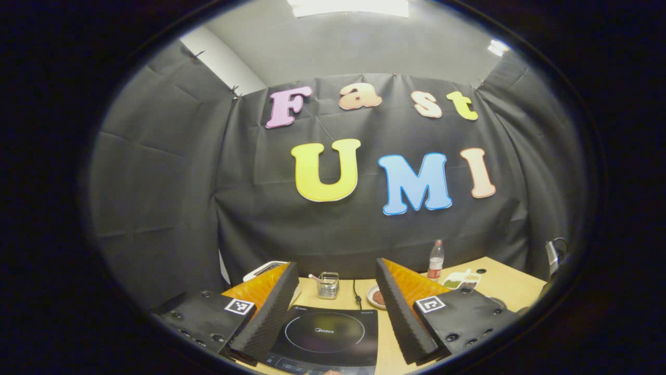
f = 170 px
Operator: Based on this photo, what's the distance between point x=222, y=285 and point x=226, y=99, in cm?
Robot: Estimated: 150.6 centimetres.
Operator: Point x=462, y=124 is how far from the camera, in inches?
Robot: Somewhere near 28.1 inches.
